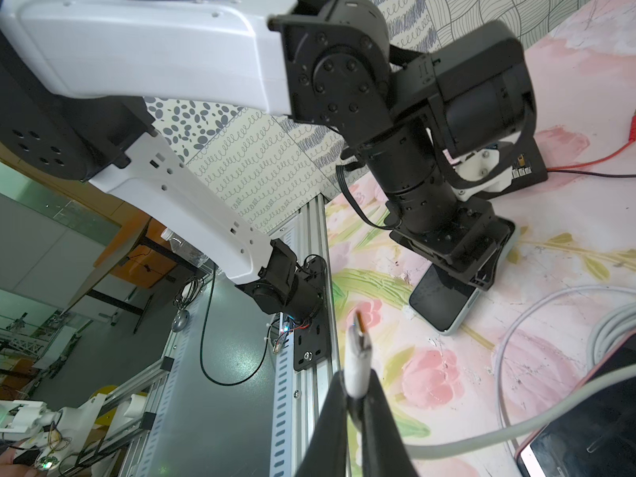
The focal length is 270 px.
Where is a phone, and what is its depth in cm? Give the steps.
Location: (441, 299)
Edge pixels: (418, 283), (466, 315)
Apparent span = √((466 − 418)² + (315 − 283)²) = 58 px
Actual span ≈ 7.1 cm
Depth = focal length × actual span ÷ apparent span = 270 × 7.1 ÷ 58 = 33.1 cm
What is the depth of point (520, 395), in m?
0.25
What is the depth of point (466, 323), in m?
0.32
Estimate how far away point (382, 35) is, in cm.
16.7
